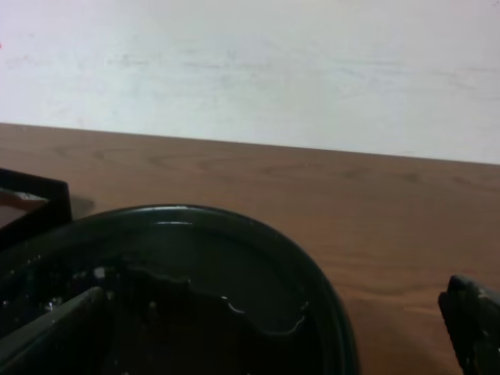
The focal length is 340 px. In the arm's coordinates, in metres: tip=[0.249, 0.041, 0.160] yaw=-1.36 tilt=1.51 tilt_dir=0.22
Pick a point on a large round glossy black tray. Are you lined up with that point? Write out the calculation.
Large round glossy black tray: pixel (197, 215)
Where the gripper would land, going straight down: below the image
Error right in the image ≈ -0.085 m
Error up in the image ≈ 0.263 m
Image right, in the arm's axes = (cos(yaw), sin(yaw)) = (cos(-1.36), sin(-1.36)) = (0.209, -0.978)
Image up, in the arm's axes = (-sin(yaw), cos(yaw)) = (0.978, 0.209)
Move = error right × image right + error up × image up = -0.085 × (0.209, -0.978) + 0.263 × (0.978, 0.209) = (0.239, 0.138) m
Goal = tip + move = (0.249, 0.041) + (0.239, 0.138) = (0.488, 0.179) m
Length of the move = √(0.239² + 0.138²) = 0.276 m
Lined up (within 0.02 m)? 0.276 ≥ 0.02, so no
